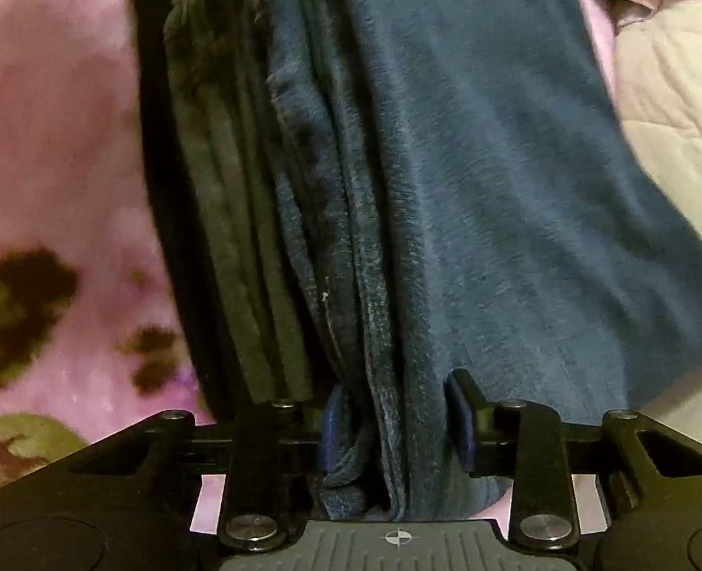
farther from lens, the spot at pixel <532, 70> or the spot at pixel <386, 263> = spot at pixel <532, 70>
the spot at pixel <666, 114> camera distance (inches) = 15.4
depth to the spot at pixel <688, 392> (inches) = 10.1
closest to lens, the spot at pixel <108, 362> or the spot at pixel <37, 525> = spot at pixel <37, 525>
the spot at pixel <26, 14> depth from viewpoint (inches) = 7.8
